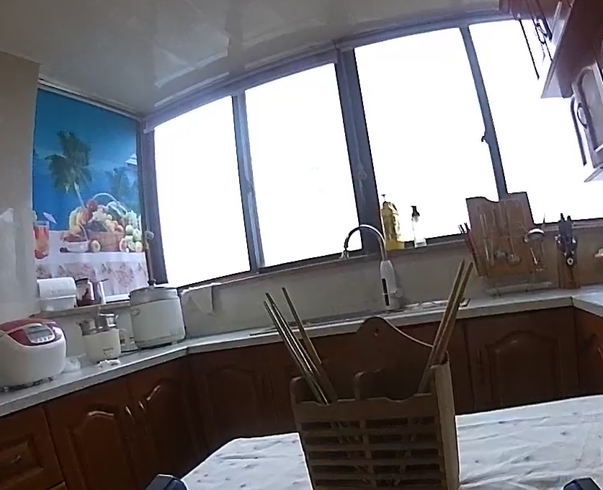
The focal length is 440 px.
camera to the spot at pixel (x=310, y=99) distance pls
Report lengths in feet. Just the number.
7.9
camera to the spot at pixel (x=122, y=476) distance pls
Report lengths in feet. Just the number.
4.0
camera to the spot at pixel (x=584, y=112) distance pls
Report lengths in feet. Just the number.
4.7
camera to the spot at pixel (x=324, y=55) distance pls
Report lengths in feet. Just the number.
7.7
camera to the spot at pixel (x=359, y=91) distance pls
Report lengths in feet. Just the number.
7.5
